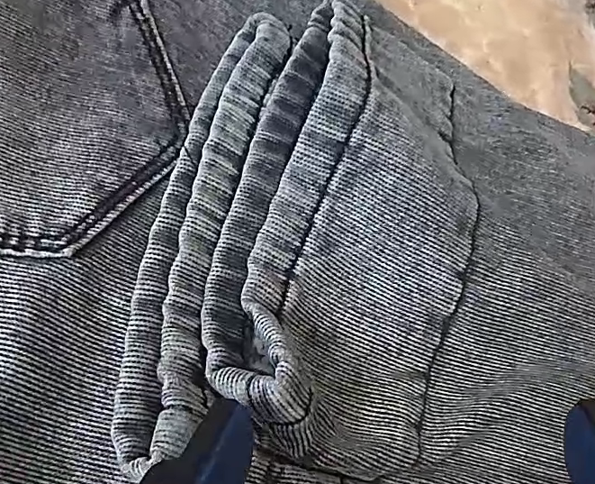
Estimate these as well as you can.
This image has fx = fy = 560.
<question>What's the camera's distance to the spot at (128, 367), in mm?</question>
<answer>Roughly 133 mm from the viewpoint.</answer>
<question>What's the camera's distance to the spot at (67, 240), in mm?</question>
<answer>Roughly 140 mm from the viewpoint.</answer>
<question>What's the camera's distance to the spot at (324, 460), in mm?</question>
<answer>Roughly 141 mm from the viewpoint.</answer>
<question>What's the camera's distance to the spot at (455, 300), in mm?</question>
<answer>Roughly 175 mm from the viewpoint.</answer>
